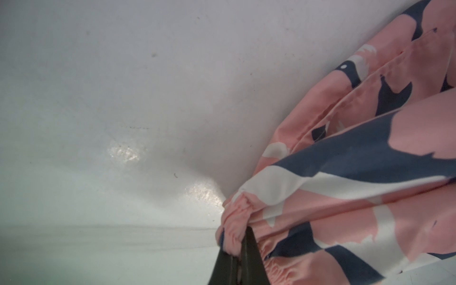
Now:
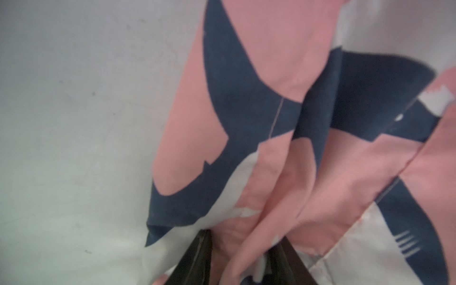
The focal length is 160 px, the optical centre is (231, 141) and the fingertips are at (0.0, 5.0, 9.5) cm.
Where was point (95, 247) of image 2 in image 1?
[183, 174]
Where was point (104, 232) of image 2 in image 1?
[198, 164]
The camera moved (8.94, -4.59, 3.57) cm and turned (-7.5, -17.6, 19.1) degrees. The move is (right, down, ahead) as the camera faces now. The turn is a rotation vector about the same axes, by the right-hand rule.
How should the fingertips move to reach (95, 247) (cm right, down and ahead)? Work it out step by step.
Match in image 1: (183, 174)
Lens distortion: small
Without the rotation = (183, 174) rotated by (7.5, 17.6, -19.1) degrees = (242, 157)
Shift in x = 242 - 95 = 147 px
Pixels from centre = 242 - 231 = 11 px
Depth = (focal length * move right - pixels from centre * move ahead) / shift = (160 * 8.94 - 11 * 3.57) / 147 = (1430.4 - 39.27) / 147 = 1391.13 / 147 = 9.5 cm
Right of the camera ≈ -8.1 cm
Down from the camera ≈ 5.9 cm
Offset = (right, down, depth) - fingertips = (-8.1, 5.9, 9.5) - (0.0, 5.0, 9.5) = (-8.1, 0.9, 0.0) cm
Between the fingers? no
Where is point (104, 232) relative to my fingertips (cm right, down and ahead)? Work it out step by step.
Match in image 1: (198, 164)
Lens distortion: small
Without the rotation = (198, 164) rotated by (7.5, 17.6, -19.1) degrees = (253, 144)
Shift in x = 253 - 104 = 149 px
Pixels from centre = 253 - 231 = 22 px
Depth = (focal length * move right - pixels from centre * move ahead) / shift = (160 * 8.94 - 22 * 3.57) / 149 = (1430.4 - 78.54) / 149 = 1351.86 / 149 = 9.1 cm
Right of the camera ≈ -7.2 cm
Down from the camera ≈ 4.8 cm
Offset = (right, down, depth) - fingertips = (-7.2, 4.8, 9.1) - (0.0, 5.0, 9.5) = (-7.2, -0.2, -0.4) cm
Between the fingers? no
